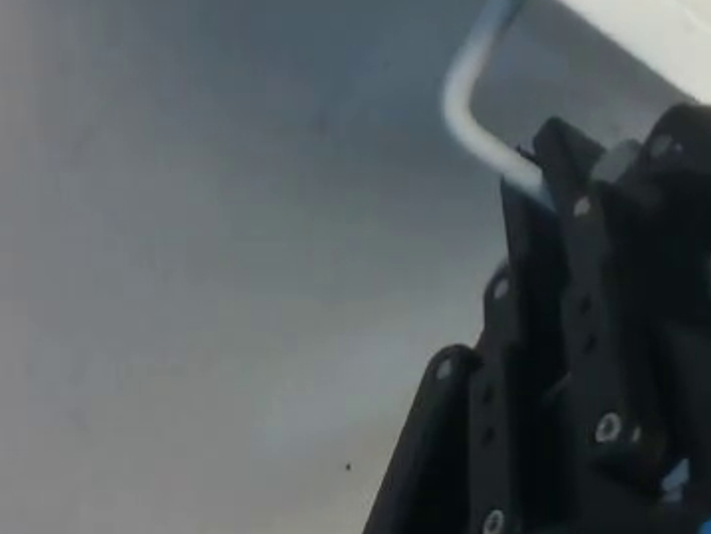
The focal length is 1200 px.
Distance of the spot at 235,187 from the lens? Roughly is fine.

21 inches

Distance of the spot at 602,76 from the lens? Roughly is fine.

21 inches

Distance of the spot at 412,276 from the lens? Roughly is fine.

22 inches

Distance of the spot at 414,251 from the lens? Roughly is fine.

21 inches

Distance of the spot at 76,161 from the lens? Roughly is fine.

21 inches

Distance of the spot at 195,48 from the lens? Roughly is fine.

20 inches

